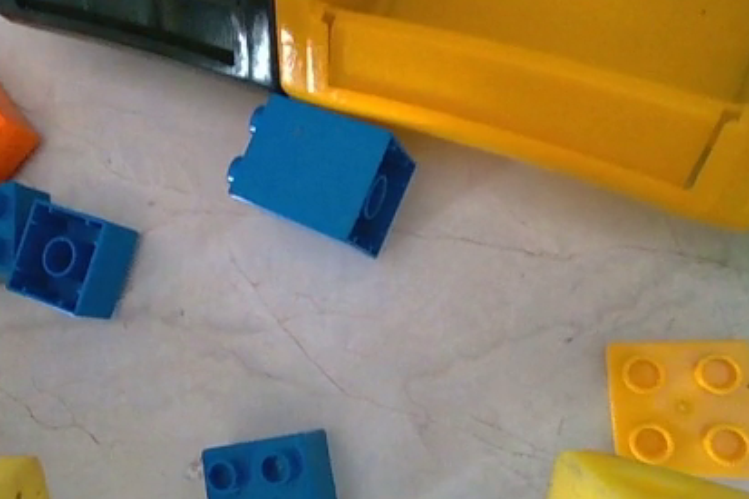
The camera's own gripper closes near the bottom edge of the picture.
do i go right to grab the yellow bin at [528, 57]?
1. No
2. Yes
2
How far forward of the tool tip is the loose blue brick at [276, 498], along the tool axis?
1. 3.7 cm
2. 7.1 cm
2
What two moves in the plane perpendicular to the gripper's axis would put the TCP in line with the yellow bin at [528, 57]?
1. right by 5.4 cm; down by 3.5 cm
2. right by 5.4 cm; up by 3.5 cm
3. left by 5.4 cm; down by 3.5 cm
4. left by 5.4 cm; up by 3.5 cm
2
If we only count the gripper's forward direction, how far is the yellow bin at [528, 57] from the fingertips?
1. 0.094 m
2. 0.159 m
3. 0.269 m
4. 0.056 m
1
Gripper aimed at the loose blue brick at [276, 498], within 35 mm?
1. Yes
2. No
2
